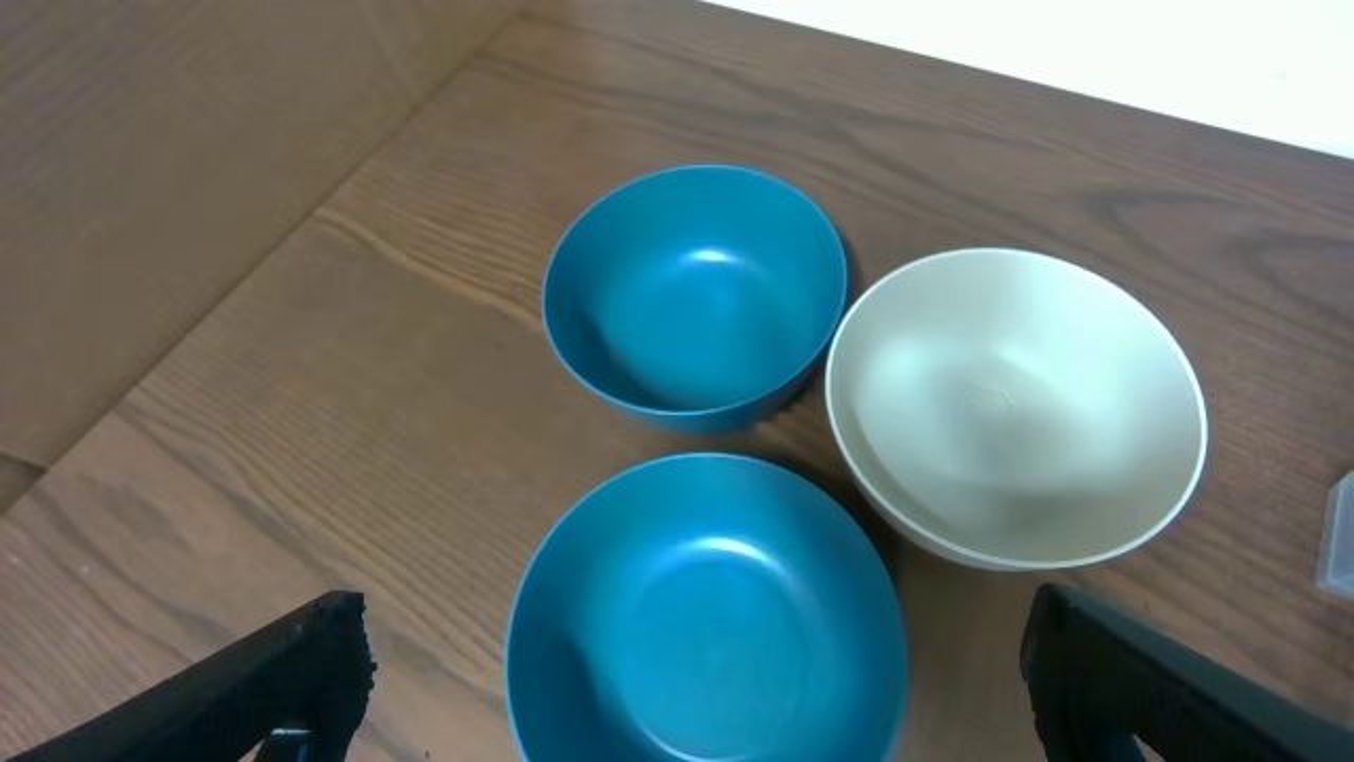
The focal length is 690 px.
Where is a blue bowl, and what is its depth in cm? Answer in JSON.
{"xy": [707, 646], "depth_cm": 34.2}
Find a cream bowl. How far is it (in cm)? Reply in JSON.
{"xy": [1018, 413], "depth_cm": 38.2}
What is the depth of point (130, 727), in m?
0.06
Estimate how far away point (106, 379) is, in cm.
46.3
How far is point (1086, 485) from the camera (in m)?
0.35
